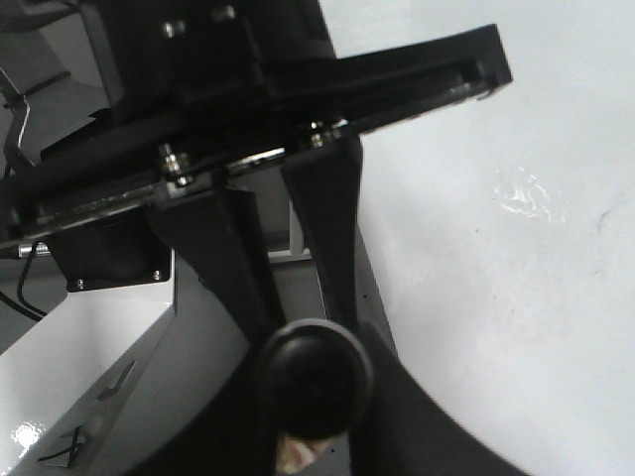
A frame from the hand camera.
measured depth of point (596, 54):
321 millimetres
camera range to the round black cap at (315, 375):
81 millimetres
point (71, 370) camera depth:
472 millimetres
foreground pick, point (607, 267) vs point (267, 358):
Point (267, 358)
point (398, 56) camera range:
128 millimetres
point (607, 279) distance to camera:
262 millimetres
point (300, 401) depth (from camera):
79 millimetres
